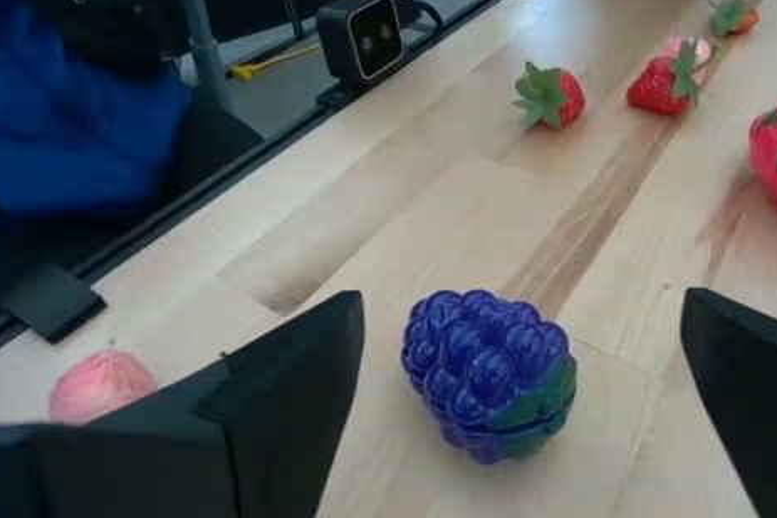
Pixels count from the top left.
<question>Is it correct to say that the red strawberry at (551, 91) sits nearer to the camera than the pink ball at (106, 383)?</question>
<answer>no</answer>
<question>Told to pick the object farther right in the photo, which should the robot choose: the red strawberry at (551, 91) or the pink ball?</question>
<answer>the red strawberry</answer>
<question>If you had to point to where the red strawberry at (551, 91) isn't, would you point left or right of centre?</question>
<answer>left</answer>
<question>In a coordinate system for this image where y increases upward, would the pink ball get a higher y value than the red strawberry at (551, 91)?</question>
<answer>no</answer>
